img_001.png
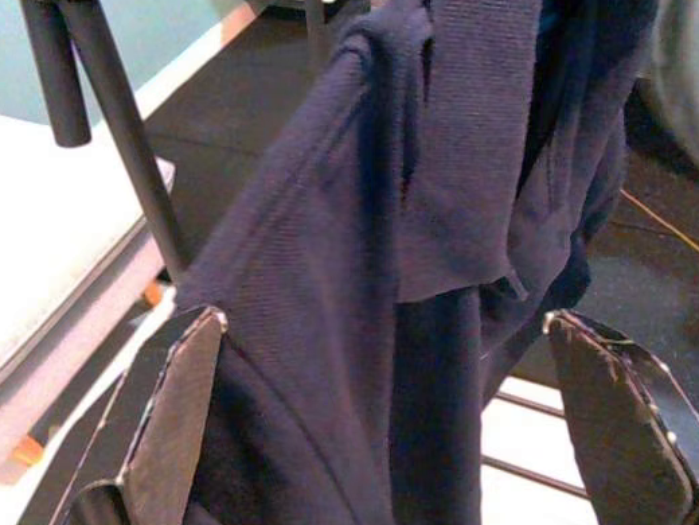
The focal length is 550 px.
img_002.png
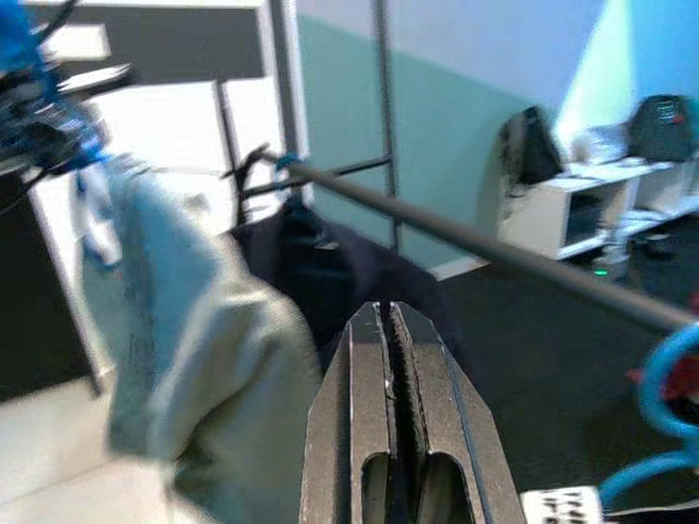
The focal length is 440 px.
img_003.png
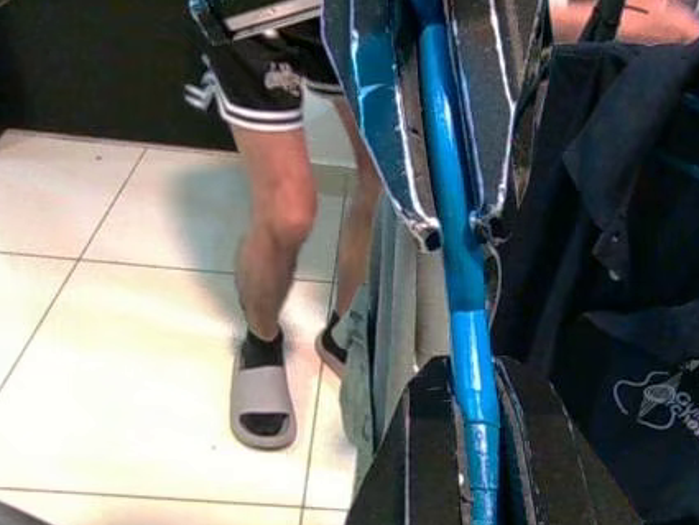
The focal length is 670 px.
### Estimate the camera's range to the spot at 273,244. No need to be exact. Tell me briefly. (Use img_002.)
Depth: 533 mm.

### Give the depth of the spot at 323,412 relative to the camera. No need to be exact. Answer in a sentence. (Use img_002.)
It's roughly 74 mm from the lens.

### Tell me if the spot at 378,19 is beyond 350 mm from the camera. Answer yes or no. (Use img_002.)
Yes

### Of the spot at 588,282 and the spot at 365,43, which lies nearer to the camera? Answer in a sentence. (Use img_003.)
The nearer one is the spot at 365,43.

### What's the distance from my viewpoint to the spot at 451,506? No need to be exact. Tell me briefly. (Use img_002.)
Approximately 67 mm.

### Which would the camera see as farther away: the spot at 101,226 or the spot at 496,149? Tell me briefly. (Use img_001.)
Looks like the spot at 101,226.

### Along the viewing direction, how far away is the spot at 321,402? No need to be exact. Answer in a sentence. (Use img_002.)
The spot at 321,402 sits about 76 mm away.

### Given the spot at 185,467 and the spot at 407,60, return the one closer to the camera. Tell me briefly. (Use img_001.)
The spot at 185,467.

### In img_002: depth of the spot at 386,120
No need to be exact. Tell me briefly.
788 mm.

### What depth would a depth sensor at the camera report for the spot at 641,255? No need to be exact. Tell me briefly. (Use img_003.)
451 mm or so.

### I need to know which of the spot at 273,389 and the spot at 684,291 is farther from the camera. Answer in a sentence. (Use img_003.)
The spot at 273,389 sits farther back.

